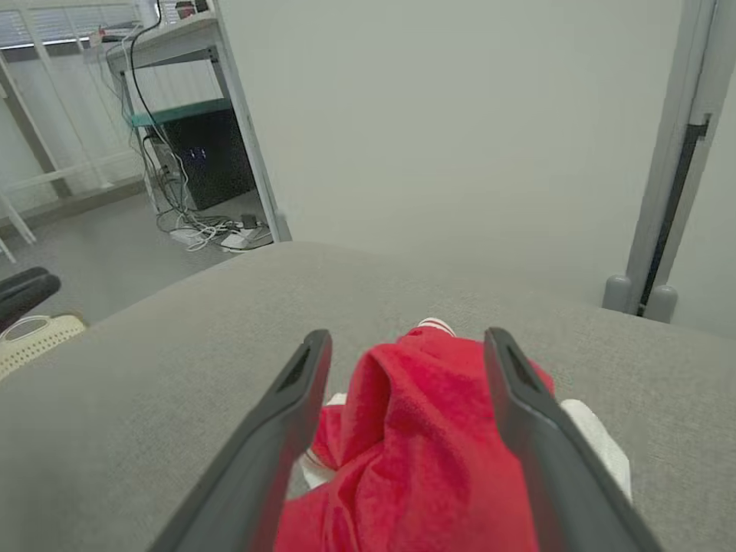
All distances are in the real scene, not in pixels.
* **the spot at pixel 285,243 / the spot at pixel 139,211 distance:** 2143 millimeters
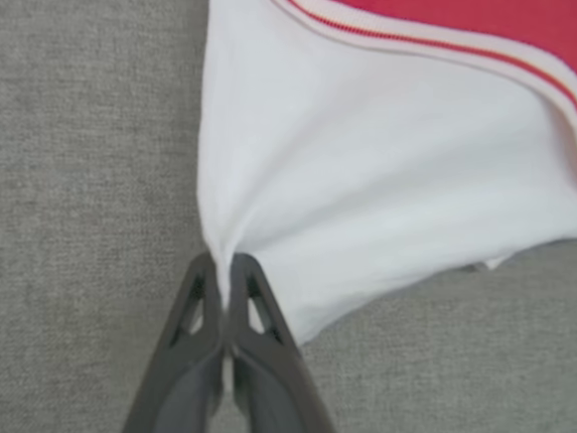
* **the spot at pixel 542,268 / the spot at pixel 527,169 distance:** 37 millimeters
